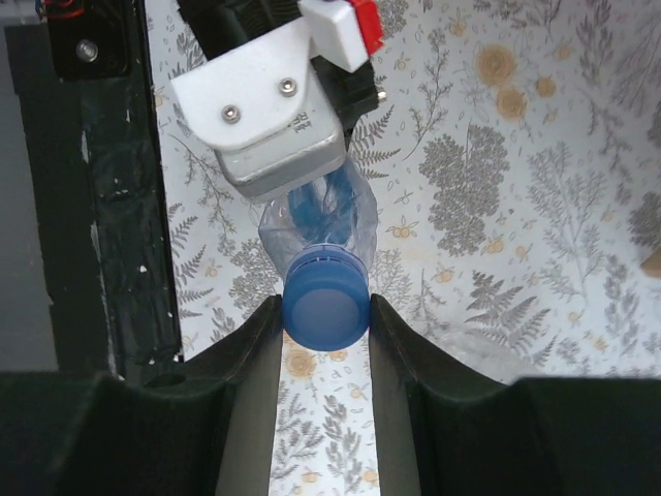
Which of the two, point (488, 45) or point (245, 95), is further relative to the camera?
point (488, 45)

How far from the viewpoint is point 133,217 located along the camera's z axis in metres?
0.396

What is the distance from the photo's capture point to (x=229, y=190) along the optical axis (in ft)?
1.297

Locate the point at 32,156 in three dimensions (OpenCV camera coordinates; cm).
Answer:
(-28.9, -9.3, 38.8)

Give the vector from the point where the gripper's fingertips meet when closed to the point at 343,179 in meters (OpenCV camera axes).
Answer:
(0.007, -0.050, 0.022)

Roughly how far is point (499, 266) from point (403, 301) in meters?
0.104

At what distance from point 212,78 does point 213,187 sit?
275 mm

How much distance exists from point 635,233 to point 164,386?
48.5 centimetres

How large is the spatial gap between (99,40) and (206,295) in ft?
0.859

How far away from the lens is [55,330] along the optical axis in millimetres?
397

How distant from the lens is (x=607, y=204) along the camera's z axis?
1.340ft

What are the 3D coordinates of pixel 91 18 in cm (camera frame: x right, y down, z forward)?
(-22.5, -22.0, 37.7)

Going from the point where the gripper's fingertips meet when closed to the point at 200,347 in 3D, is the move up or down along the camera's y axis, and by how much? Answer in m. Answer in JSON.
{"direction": "down", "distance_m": 0.075}

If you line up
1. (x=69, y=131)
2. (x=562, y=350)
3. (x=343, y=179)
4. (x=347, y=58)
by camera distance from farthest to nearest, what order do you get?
(x=562, y=350), (x=69, y=131), (x=343, y=179), (x=347, y=58)

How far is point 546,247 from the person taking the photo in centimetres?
40.9

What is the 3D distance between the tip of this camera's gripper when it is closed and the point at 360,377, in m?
0.283

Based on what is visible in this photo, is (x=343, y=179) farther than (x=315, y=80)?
Yes

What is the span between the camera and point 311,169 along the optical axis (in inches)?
5.60

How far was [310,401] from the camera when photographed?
409 millimetres

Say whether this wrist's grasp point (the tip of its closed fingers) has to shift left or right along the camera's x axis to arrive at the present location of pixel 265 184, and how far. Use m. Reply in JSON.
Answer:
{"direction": "left", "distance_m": 0.021}

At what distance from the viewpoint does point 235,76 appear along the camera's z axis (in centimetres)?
12.9

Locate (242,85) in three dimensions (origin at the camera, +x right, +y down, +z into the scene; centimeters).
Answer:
(-2.8, -5.3, 12.9)

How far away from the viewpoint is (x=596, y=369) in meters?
0.417

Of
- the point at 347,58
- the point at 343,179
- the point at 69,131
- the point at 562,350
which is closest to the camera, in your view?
the point at 347,58

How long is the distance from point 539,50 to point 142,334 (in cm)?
48.6

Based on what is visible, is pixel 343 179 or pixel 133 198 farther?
pixel 133 198

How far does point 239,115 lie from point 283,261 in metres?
0.070
